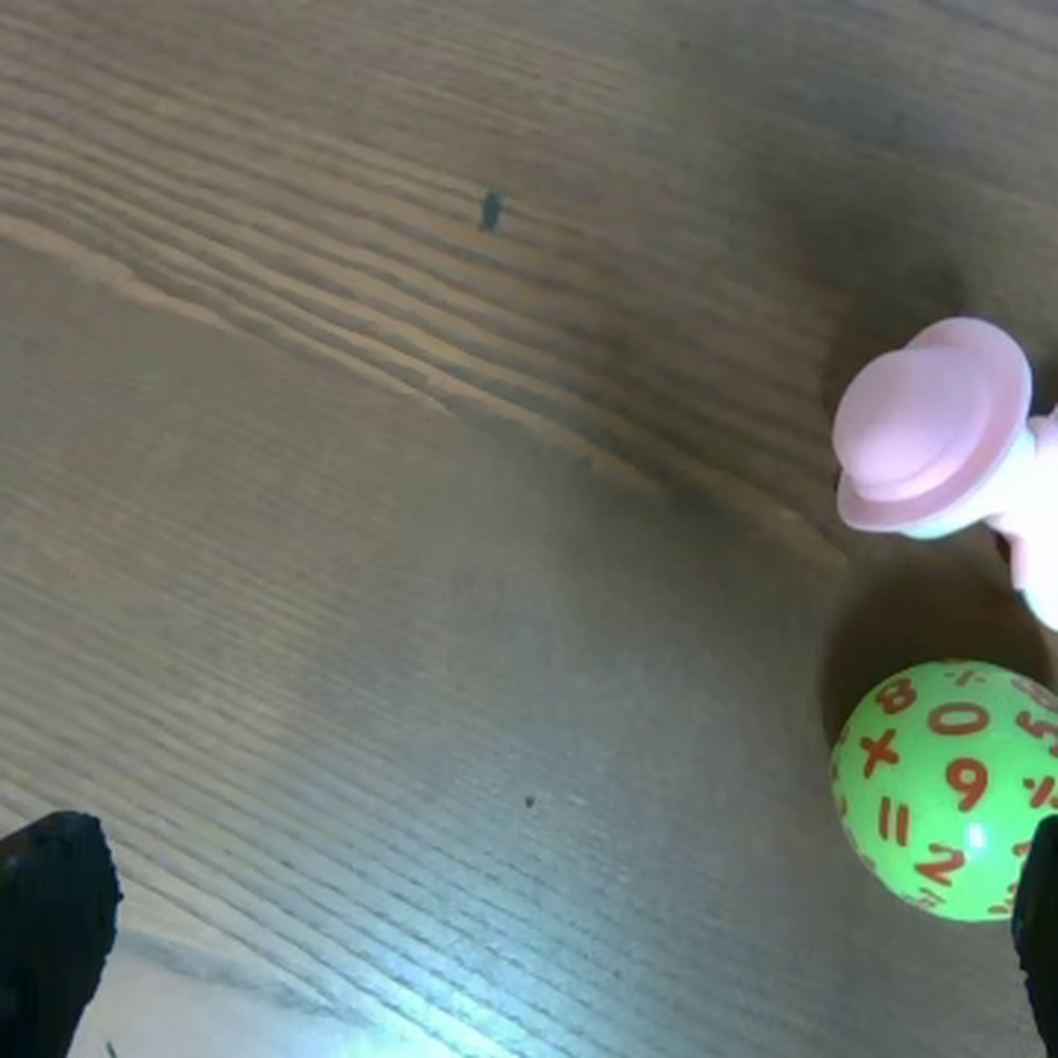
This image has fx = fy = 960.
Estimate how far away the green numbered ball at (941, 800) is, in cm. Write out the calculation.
True size ≈ 6.3 cm
Opposite edges: (870, 868), (1054, 694)
Size in pixels = sqrt((1054 - 870)^2 + (868 - 694)^2) = 253 px
Distance = focal length * true size / size in pixels = 960 * 6.3 / 253 = 23.9 cm
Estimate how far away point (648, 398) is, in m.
0.313
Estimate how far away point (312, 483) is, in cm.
31.6
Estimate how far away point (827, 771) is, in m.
0.287
